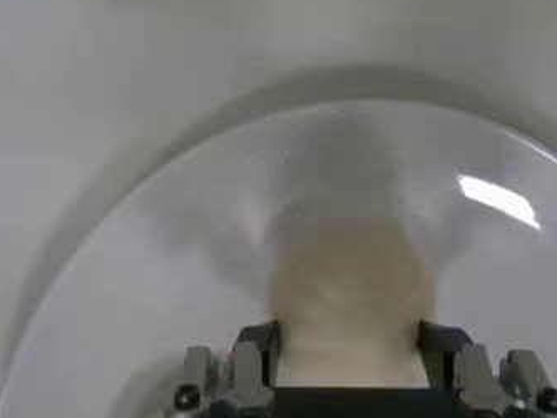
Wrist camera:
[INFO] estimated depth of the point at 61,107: 0.256 m
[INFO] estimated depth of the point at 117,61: 0.258 m
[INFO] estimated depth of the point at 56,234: 0.255 m
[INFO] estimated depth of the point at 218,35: 0.260 m
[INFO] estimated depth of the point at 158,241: 0.235 m
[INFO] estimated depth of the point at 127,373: 0.241 m
